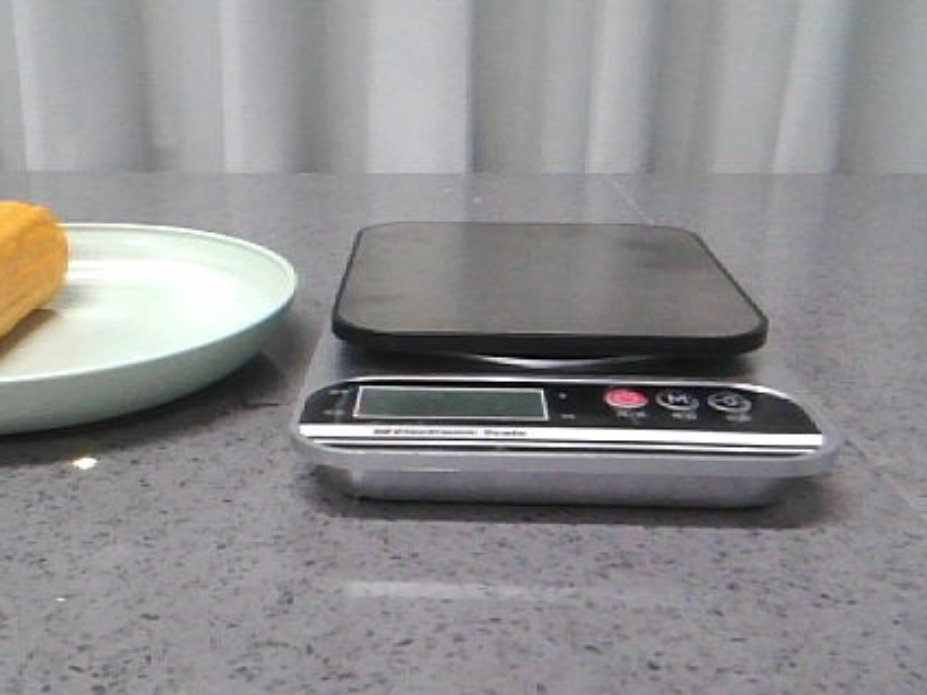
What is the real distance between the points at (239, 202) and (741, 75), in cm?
38.3
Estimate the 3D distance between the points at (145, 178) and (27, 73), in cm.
12.0
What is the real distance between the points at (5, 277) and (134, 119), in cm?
46.4
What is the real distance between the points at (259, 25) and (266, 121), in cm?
6.3
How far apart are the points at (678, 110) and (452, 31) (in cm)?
19.0
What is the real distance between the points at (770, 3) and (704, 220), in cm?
15.9
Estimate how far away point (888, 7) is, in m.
0.795
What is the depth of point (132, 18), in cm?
79.4
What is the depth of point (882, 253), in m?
0.847
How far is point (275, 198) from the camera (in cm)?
77.6
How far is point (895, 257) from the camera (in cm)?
84.6
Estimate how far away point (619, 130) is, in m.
0.751
